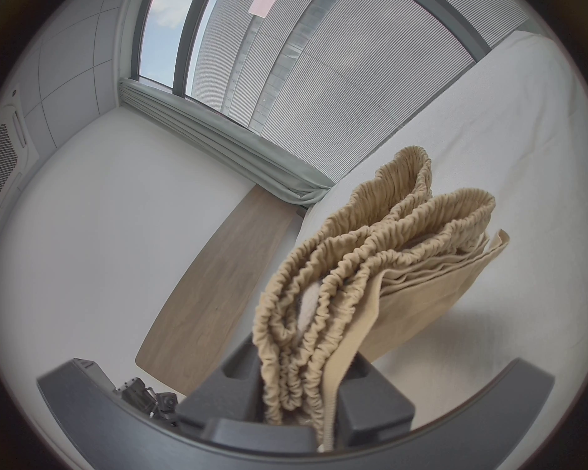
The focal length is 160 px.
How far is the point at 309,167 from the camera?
3.598 ft

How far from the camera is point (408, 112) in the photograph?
658mm

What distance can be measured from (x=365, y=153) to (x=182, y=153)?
1432 millimetres

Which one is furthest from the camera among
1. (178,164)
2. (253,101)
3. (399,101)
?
(178,164)

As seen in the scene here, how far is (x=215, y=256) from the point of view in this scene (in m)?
0.899

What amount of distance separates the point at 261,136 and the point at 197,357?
4.629ft

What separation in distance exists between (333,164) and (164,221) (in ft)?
3.940

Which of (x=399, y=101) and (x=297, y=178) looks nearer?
(x=399, y=101)

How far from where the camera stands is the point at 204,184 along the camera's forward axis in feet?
3.547

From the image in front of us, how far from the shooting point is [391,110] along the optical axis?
691mm

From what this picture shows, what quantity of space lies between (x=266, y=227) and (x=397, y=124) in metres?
1.071

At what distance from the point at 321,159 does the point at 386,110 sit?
540mm

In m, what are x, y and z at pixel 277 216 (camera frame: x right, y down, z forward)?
(-0.120, -0.142, 1.200)

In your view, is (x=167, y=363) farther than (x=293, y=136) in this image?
No

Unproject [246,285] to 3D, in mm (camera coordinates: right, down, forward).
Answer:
(-277, 295, 898)

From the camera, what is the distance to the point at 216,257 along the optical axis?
89.7 centimetres

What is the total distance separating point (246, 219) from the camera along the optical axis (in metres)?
1.089

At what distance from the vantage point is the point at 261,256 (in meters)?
1.012

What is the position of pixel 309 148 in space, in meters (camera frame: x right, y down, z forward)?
(0.107, -0.611, 1.057)

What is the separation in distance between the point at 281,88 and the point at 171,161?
0.993 metres

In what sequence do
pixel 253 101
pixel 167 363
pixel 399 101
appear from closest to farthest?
1. pixel 167 363
2. pixel 399 101
3. pixel 253 101

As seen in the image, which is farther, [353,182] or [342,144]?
[342,144]

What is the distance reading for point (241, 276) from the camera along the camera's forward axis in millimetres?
911
